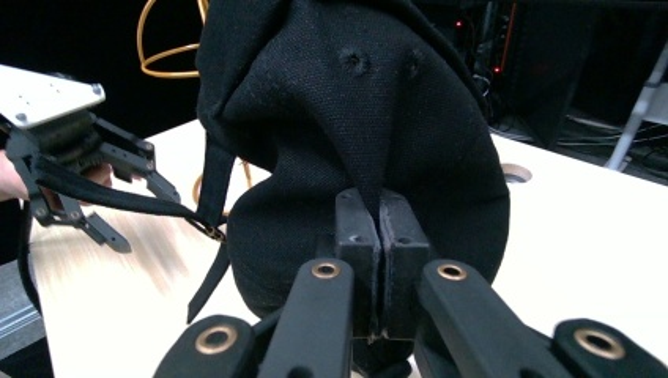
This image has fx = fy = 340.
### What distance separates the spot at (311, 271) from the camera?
Its depth is about 2.7 in.

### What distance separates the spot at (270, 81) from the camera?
Its depth is about 3.6 in.

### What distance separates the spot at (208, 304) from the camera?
Its depth is about 13.0 in.

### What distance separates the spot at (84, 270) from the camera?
Its depth is about 15.3 in.

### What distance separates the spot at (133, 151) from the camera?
Its depth is about 12.7 in.

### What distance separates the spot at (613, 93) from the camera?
Its depth is about 71.1 in.

